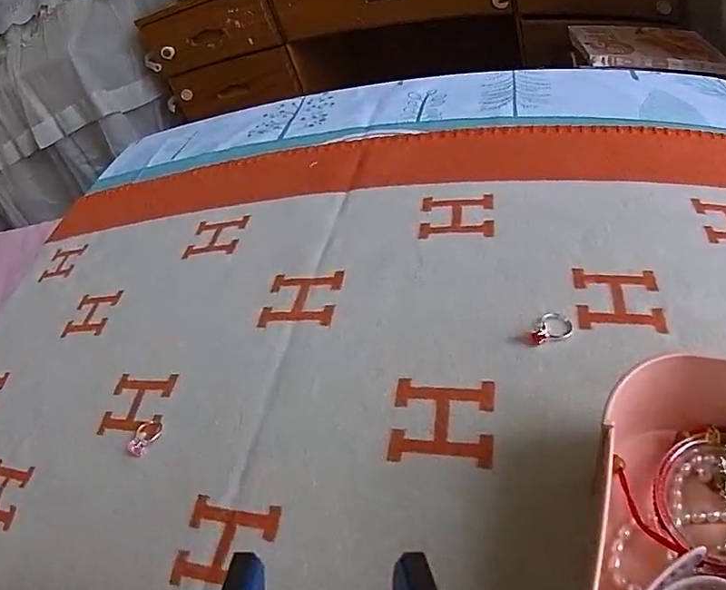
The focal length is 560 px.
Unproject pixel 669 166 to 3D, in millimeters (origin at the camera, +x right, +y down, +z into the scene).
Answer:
(207, -98, 333)

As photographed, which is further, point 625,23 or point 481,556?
point 625,23

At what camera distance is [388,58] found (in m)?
1.22

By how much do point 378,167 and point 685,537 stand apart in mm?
318

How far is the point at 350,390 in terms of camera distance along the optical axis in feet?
0.85

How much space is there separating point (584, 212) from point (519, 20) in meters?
0.86

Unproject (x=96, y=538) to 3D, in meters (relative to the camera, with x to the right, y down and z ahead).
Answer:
(-0.133, 0.116, 0.232)

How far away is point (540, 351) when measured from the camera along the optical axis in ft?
0.82

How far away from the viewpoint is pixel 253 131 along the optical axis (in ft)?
1.74

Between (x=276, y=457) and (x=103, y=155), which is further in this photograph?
(x=103, y=155)

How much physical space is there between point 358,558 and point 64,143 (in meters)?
1.48

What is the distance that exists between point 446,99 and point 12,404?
42.9 cm

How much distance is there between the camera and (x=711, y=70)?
0.69m

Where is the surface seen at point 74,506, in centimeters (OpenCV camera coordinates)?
(-15.4, 10.6, 25.0)

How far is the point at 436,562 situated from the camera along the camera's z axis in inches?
7.42

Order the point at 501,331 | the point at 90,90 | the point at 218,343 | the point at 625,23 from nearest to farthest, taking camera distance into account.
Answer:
1. the point at 501,331
2. the point at 218,343
3. the point at 625,23
4. the point at 90,90

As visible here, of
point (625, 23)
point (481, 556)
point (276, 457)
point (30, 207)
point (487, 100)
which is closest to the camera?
point (481, 556)

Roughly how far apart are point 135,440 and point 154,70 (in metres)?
1.31

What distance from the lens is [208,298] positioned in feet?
1.12

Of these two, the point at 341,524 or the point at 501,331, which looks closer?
the point at 341,524

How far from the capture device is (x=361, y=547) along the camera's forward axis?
0.20 metres

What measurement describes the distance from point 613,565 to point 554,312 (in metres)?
0.13

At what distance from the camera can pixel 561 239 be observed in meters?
0.30
